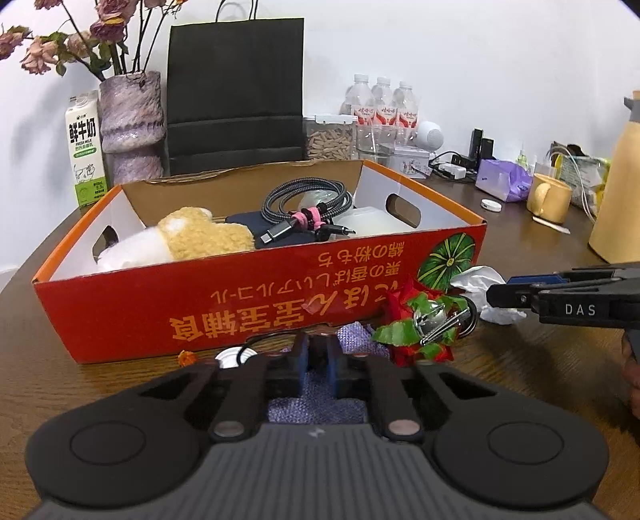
camera to pixel x=112, y=298 distance pls
I need it in cm. No need to be exact. Leave out the unit. Answer: 14
Check whether pixel x=473, y=181 lies at a greater depth than pixel x=259, y=109. Write 1 for yes and 0 for no. Answer: 1
What is the true 3D distance from pixel x=406, y=168 to pixel x=81, y=311? I need it in cm. No need to be exact. Leave out the unit. Answer: 62
As seen in the photo, which lies farther from the camera: pixel x=406, y=168 or pixel x=422, y=235? Answer: pixel x=406, y=168
Taking 30 centimetres as the threshold, is pixel x=65, y=321 beyond it from the camera? Write 1 for yes and 0 for no. Answer: 0
